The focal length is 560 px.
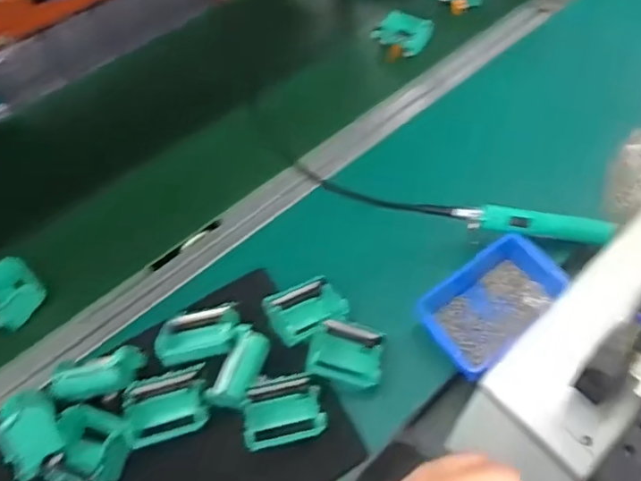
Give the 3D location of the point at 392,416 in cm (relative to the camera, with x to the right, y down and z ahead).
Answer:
(7.5, 17.5, 58.7)

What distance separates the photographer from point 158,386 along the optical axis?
610mm

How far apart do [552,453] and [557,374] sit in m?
0.06

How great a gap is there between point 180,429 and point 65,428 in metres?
0.11

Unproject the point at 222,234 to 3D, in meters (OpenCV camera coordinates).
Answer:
(-0.120, -0.010, 0.752)

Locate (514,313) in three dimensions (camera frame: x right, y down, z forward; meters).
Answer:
(0.212, 0.079, 0.598)

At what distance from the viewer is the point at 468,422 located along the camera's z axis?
49.6 centimetres

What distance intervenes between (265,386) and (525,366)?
0.816 ft

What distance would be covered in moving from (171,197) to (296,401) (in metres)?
0.58

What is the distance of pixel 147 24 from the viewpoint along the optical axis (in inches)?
40.06

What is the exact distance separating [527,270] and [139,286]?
17.99 inches

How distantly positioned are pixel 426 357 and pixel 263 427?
0.577 ft

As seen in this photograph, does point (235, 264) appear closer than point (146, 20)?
Yes

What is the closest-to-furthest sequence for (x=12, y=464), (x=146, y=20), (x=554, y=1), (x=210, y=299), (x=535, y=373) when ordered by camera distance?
(x=535, y=373) → (x=12, y=464) → (x=210, y=299) → (x=554, y=1) → (x=146, y=20)

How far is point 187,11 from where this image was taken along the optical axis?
1.04 m

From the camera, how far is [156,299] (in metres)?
0.73

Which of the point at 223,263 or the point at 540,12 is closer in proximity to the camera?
the point at 223,263

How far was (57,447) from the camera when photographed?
592mm

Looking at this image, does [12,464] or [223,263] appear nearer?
[12,464]

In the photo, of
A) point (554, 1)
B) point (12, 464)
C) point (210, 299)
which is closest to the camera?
point (12, 464)

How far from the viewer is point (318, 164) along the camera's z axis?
0.78 m

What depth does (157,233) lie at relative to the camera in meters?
1.04

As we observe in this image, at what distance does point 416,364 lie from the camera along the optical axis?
0.60 meters
